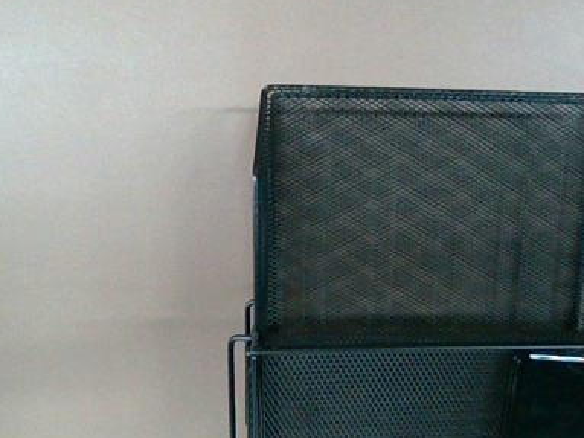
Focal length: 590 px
Q: Tell me the distance between the spot at [473, 122] and the spot at [115, 6]. I need it in cm.
A: roughly 26.5 cm
Q: distance camera the spot at [473, 122]
I need it in cm.
A: roughly 42.9 cm
Q: I'd like the distance from the camera to the spot at [115, 6]. I need it in cm.
A: roughly 42.1 cm
Q: How much is the distance from the spot at [508, 153] to the spot at [491, 341] (cm)?
A: roughly 18.7 cm
Q: How far apart, point to point, are the spot at [342, 193] and the spot at [26, 153] (cm)?
A: roughly 22.9 cm
Q: I wonder if the spot at [491, 341] is further away from the camera than the spot at [26, 153]. Answer yes or no.
A: no
Q: Give me the range from the camera to the spot at [508, 153]. I need it in cm.
A: roughly 43.2 cm
